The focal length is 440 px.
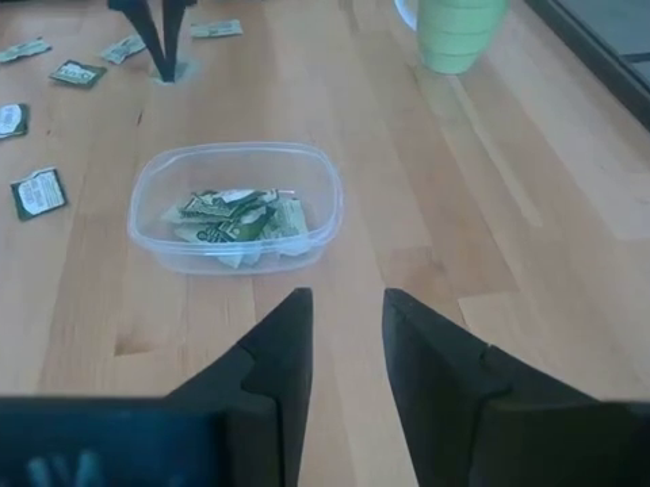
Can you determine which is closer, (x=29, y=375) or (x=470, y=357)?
(x=470, y=357)

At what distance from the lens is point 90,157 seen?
1.281 feet

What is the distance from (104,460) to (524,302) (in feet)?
1.044

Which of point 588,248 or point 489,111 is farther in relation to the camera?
point 489,111

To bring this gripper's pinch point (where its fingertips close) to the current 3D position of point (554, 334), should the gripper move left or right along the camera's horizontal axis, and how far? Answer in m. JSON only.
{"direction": "right", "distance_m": 0.146}

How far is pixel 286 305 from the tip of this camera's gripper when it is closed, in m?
0.021

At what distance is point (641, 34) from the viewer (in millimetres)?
2215

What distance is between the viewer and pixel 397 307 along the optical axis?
94 millimetres

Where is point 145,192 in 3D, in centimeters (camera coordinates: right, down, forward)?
(-13.2, -3.7, 31.6)

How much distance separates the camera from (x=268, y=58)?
494mm

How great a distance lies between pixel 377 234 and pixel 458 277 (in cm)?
6.8

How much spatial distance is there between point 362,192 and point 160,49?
222 mm

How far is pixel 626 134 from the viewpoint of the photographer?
16.66 inches

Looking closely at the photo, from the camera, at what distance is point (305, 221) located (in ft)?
1.098

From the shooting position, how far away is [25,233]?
33.7cm

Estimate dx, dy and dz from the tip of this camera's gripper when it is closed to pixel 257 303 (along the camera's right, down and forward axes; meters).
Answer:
(-0.052, 0.023, 0.195)

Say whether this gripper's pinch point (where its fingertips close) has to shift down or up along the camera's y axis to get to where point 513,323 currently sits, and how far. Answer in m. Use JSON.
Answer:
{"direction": "down", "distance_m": 0.036}

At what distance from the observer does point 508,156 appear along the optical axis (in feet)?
1.317

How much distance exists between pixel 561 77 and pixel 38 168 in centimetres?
53.0

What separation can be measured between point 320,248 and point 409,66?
27.3cm

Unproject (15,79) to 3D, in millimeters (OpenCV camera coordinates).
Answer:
(-341, -181, 463)

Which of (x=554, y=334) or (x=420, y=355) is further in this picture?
(x=554, y=334)

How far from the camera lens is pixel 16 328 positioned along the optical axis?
0.287 m

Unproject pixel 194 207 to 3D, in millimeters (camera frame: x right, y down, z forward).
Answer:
(-100, -28, 332)

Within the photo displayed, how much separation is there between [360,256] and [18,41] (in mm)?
508

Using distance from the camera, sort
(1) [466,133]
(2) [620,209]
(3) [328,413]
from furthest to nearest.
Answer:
(1) [466,133], (2) [620,209], (3) [328,413]

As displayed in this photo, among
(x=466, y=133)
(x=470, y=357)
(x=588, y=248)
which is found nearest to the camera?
(x=470, y=357)
